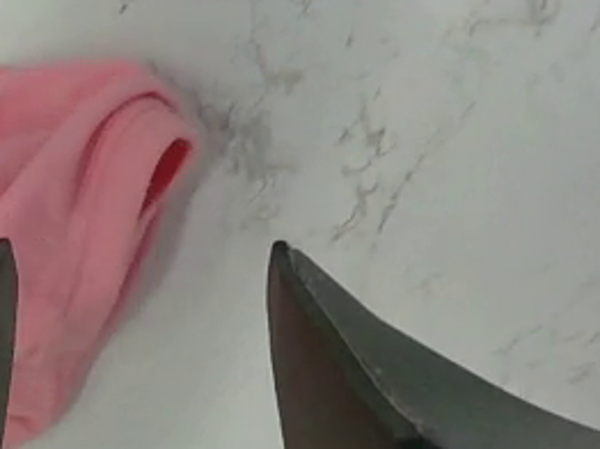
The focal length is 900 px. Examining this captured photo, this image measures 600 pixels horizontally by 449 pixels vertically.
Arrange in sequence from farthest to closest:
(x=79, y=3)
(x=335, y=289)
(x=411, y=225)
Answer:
(x=411, y=225) → (x=79, y=3) → (x=335, y=289)

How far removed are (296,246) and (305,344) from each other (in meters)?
0.207

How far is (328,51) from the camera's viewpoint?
12.70 inches

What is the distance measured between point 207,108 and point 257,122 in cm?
1.9

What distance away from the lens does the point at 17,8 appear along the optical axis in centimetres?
30.1

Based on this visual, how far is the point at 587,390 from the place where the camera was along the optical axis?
348 millimetres

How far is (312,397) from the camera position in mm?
115

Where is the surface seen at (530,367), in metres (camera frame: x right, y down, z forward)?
(0.081, 0.051, 0.344)

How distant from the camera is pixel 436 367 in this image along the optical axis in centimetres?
10.1

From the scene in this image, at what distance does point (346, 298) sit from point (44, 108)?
7.91 inches

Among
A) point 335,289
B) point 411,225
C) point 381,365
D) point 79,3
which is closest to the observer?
point 381,365

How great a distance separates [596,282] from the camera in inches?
13.62

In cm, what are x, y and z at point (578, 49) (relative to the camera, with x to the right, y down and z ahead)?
(9.9, -6.4, 33.9)

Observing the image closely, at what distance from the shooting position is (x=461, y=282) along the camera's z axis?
1.106 feet

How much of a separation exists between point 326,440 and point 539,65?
257mm

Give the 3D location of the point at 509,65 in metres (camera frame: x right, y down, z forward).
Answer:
(0.074, -0.058, 0.335)

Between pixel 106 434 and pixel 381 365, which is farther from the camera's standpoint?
pixel 106 434

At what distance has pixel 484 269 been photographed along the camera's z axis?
33.8 centimetres

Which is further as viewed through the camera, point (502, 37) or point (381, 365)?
point (502, 37)

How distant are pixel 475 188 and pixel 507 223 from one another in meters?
0.017

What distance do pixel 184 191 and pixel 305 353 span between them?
0.204m

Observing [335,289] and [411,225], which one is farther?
[411,225]

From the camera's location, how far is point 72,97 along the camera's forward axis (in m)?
0.294
